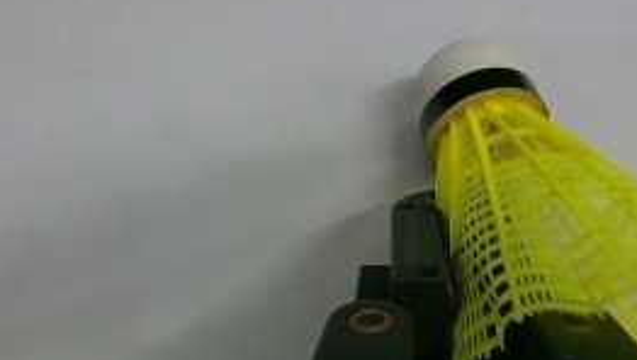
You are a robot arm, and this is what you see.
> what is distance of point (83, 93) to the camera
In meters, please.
0.13 m
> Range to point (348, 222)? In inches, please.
5 in
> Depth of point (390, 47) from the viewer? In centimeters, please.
14 cm
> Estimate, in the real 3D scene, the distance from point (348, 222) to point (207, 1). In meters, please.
0.07 m
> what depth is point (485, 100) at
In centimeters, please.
9 cm
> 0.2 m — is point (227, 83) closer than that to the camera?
Yes
